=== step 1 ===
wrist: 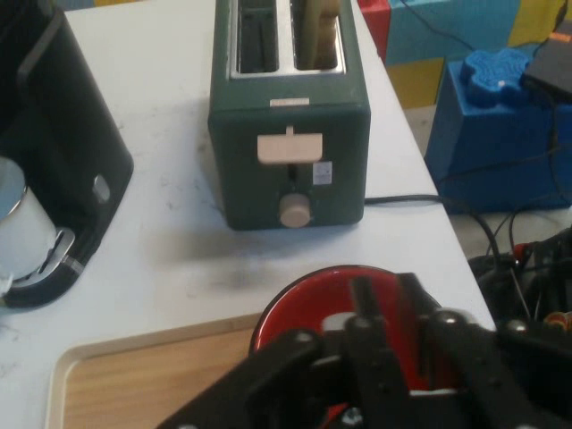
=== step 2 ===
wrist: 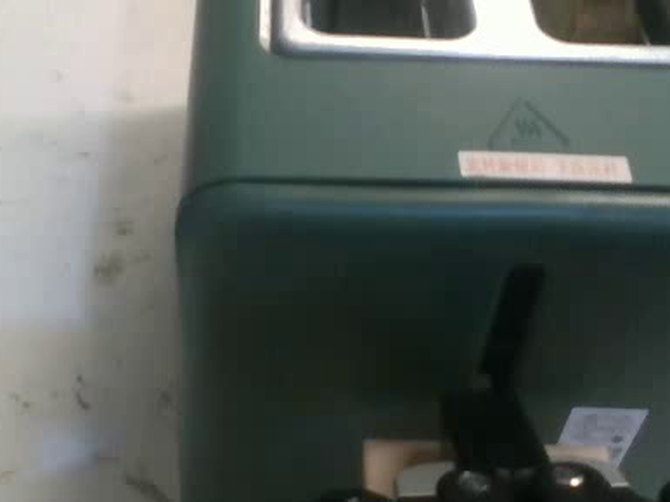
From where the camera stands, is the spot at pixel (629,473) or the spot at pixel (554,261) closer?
The spot at pixel (554,261).
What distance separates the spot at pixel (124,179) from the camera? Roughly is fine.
About 40 cm.
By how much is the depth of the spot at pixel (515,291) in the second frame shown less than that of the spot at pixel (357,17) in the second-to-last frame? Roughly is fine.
56 cm.
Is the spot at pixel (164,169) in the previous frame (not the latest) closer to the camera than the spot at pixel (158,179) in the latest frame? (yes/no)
No.
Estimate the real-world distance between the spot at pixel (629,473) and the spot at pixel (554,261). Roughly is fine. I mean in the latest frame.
About 8 cm.
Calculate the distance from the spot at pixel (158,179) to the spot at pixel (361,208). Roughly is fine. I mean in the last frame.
About 24 cm.
